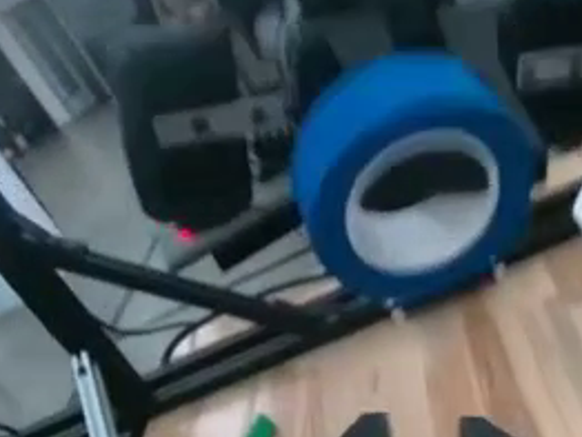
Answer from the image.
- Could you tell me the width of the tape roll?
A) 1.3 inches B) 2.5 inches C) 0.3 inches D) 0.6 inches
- B)
